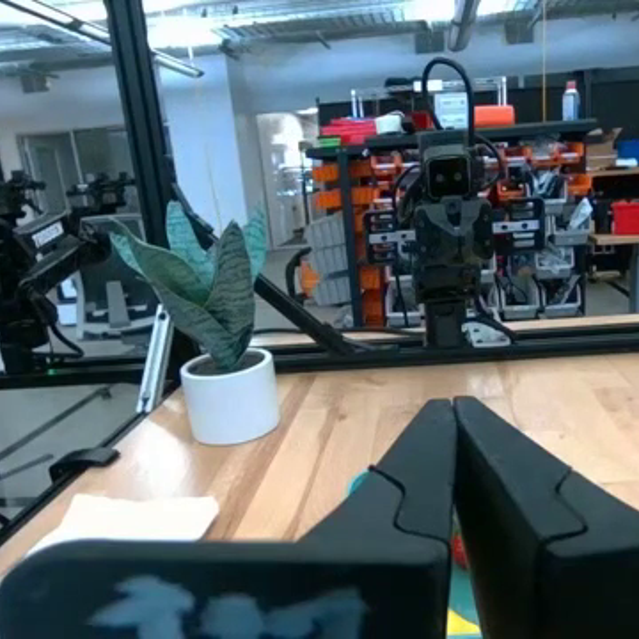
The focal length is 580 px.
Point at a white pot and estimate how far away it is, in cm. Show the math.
Position in the image: (231, 400)
Edge pixels: (186, 404), (276, 391)
Size in the image = √((276 - 186)² + (404 - 391)²) = 91 px
Physical size ≈ 8.9 cm
Depth = focal length × physical size / size in the image = 580 × 8.9 / 91 = 56.7 cm
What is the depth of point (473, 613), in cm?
33.2
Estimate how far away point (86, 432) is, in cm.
279.0
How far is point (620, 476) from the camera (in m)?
0.463
